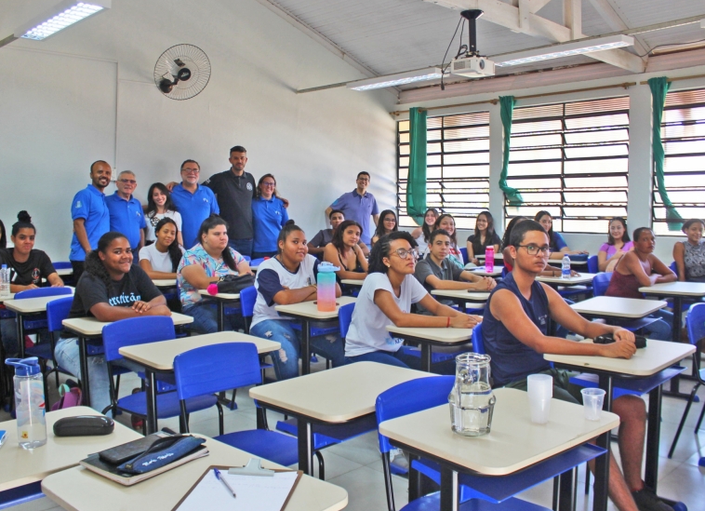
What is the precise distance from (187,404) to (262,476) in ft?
4.55

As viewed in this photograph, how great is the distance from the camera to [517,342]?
263 centimetres

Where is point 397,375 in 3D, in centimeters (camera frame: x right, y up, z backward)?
(17, -44, -230)

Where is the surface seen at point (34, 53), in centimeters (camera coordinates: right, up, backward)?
(-315, 200, -613)

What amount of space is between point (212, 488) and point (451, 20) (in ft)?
23.9

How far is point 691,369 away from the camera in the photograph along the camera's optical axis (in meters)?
4.88

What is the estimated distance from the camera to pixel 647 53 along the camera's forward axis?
7673 mm

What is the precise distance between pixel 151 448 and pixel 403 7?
274 inches

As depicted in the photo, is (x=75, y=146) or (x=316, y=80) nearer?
(x=75, y=146)

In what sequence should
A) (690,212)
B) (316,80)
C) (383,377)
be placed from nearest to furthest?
(383,377)
(690,212)
(316,80)

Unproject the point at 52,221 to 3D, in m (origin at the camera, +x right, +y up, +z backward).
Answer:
(-3.06, 0.34, -6.30)

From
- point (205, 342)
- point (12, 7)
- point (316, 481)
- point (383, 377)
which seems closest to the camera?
point (316, 481)

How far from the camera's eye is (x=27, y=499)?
1.45 m

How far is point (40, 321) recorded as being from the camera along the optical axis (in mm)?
3970

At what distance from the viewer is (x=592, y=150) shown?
8281 mm

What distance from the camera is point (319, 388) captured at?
211cm

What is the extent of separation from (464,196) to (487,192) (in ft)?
1.31

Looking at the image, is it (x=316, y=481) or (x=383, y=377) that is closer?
(x=316, y=481)

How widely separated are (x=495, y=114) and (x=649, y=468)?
23.5 ft

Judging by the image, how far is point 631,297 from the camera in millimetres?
4995

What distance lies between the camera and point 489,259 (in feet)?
19.6

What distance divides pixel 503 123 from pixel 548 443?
25.8 ft
